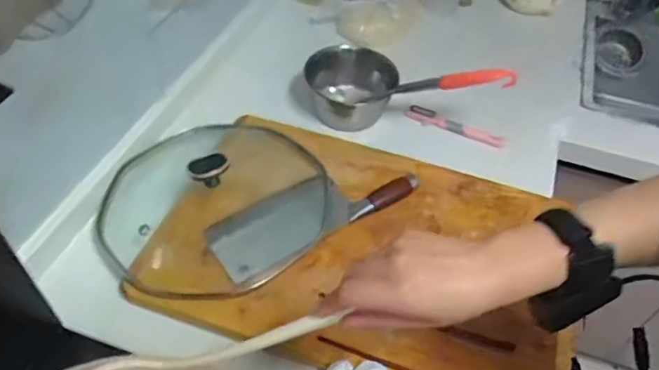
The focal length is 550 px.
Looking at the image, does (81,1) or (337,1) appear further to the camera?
(337,1)

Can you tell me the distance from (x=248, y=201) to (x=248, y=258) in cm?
9.9

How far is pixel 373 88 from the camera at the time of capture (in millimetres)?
989

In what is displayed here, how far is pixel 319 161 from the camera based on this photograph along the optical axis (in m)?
0.847

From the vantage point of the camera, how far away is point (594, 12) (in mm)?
1099

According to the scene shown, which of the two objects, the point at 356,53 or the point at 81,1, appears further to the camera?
the point at 356,53

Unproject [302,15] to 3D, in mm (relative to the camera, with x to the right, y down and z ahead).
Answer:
(-49, -313, 1021)

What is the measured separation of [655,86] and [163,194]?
39.64 inches

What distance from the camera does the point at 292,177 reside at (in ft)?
2.698

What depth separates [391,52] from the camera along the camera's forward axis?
1091mm

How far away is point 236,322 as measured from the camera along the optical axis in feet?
2.208

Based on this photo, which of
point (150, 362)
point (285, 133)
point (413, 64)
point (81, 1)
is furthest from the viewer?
point (413, 64)

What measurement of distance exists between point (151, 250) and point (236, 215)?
4.62 inches

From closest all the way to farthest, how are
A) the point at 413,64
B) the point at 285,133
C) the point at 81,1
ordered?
the point at 81,1, the point at 285,133, the point at 413,64

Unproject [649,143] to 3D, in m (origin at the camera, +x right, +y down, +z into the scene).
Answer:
(0.541, -0.070, 0.908)

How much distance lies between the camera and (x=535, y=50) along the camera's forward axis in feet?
3.796

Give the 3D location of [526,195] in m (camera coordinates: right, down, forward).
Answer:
(0.296, 0.016, 0.812)

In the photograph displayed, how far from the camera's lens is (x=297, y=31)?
3.335 feet

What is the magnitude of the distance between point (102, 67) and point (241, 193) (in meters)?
0.332

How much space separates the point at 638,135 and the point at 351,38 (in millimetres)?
534

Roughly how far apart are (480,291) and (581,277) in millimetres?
87

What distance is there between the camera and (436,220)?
78.7cm

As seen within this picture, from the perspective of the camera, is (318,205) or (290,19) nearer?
(318,205)
